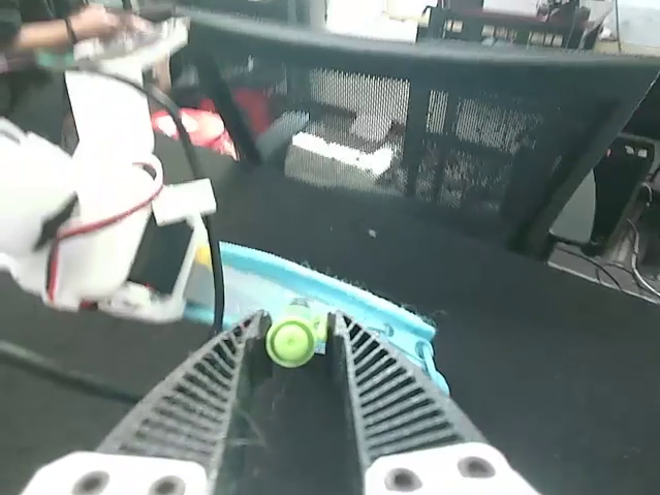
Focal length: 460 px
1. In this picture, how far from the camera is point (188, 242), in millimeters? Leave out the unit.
179
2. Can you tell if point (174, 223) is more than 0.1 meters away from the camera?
Yep.
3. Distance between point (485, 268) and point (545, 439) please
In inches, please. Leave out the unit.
6.4
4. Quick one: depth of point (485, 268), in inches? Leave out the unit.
16.8
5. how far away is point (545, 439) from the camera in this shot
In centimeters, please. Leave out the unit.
30.7
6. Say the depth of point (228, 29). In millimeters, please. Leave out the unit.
467
